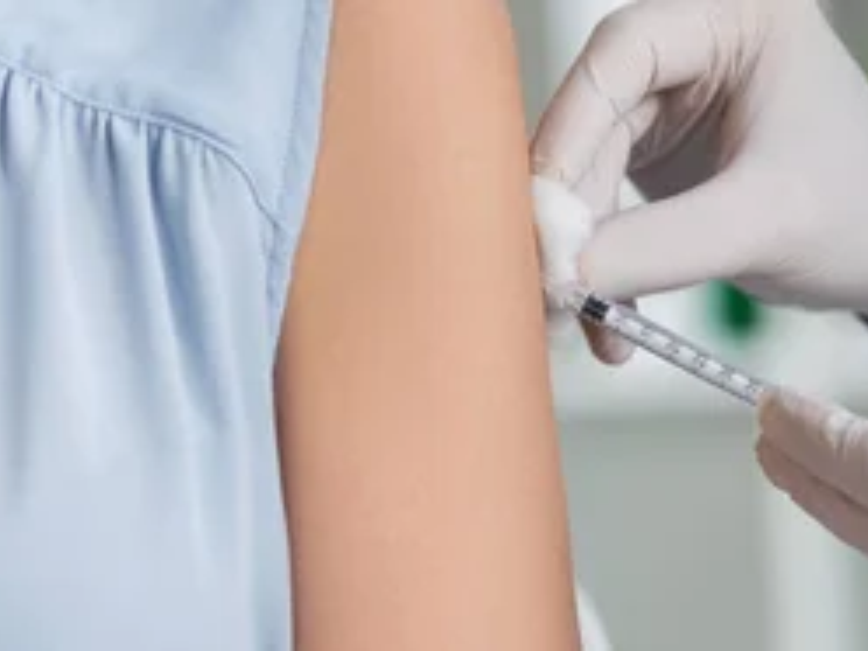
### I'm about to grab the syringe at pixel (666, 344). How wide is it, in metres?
Approximately 0.006 metres

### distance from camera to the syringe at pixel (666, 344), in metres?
Approximately 1.034 metres

